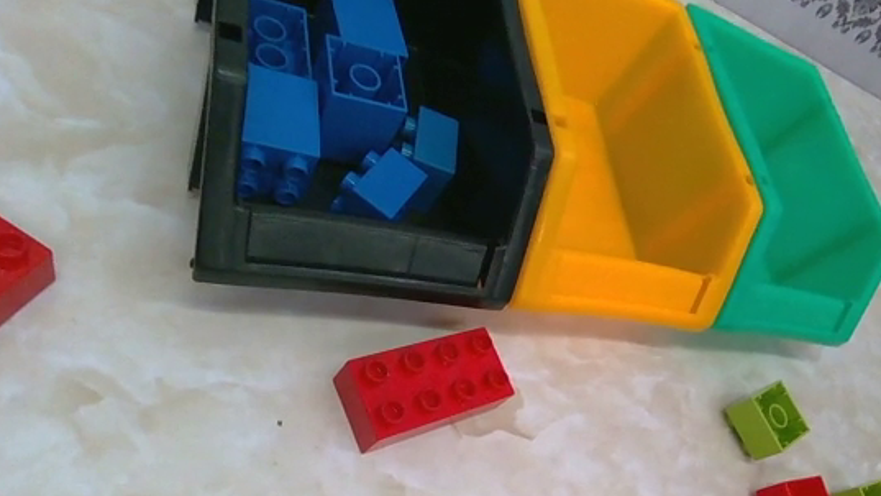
Q1. The red brick at <425, 388> width?
A1. 3.2 cm

Q2. I want to know how far the black bin at <361, 258> is from the orange bin at <634, 178>.
A2. 19.9 cm

Q3. Where along the depth axis is the orange bin at <634, 178>, counting from the camera?
A3. 37.3 cm

Q4. Find the distance between the red brick at <425, 388> and the green bin at <804, 212>.
A4. 29.9 cm

